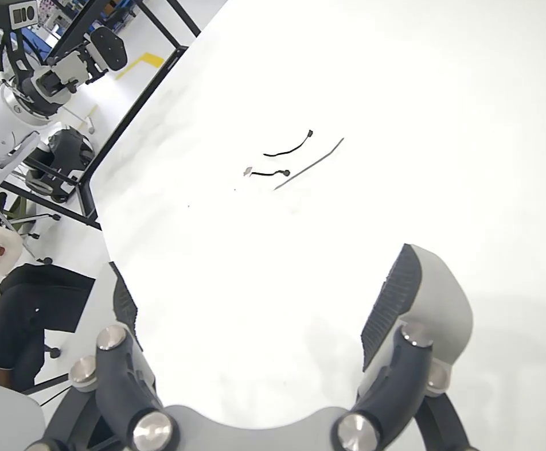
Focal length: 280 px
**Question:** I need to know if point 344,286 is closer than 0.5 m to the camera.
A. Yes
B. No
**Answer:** A.

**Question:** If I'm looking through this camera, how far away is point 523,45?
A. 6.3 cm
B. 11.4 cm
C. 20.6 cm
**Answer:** C.

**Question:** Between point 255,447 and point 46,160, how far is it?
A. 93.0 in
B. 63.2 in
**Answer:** A.

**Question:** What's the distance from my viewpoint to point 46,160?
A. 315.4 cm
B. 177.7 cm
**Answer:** B.

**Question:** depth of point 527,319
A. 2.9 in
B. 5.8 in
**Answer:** B.

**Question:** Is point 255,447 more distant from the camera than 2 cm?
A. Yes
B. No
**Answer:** A.

